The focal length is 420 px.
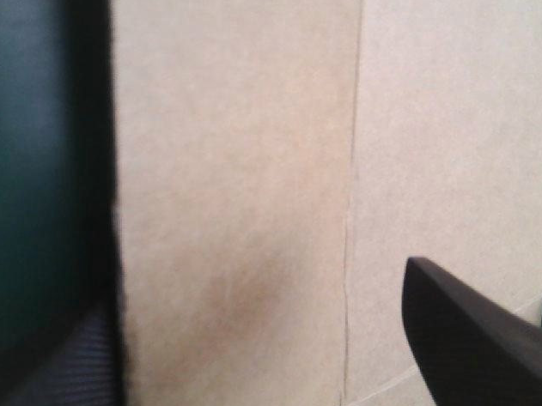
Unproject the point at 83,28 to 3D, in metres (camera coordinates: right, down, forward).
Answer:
(-0.047, -0.044, 0.105)

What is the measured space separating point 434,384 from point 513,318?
0.029m

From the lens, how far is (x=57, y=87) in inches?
4.13

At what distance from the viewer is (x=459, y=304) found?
0.299ft

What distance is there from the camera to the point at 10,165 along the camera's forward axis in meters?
0.104

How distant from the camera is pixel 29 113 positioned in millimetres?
103

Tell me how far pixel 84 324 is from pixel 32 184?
0.041 meters

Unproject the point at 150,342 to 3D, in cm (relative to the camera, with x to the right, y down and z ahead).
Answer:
(-3.3, 3.8, 11.9)

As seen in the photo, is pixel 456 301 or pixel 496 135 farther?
pixel 496 135

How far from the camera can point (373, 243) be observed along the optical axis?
187 mm

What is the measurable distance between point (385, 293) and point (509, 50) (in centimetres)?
13.6

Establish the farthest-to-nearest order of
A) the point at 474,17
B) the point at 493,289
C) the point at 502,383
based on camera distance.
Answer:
the point at 493,289 > the point at 474,17 > the point at 502,383

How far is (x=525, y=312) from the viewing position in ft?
0.953

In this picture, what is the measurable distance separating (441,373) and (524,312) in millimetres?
231

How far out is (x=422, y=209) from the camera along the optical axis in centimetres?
20.1

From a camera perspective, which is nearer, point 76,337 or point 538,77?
point 76,337

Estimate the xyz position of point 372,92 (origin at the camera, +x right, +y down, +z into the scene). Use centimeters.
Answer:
(4.0, -4.4, 16.6)

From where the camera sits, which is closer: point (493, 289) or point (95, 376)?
point (95, 376)

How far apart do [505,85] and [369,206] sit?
0.105 meters

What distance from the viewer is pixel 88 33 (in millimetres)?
106

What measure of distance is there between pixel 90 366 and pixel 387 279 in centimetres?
14.2

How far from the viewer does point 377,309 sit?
0.653 feet

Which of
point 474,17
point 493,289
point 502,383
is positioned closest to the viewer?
point 502,383
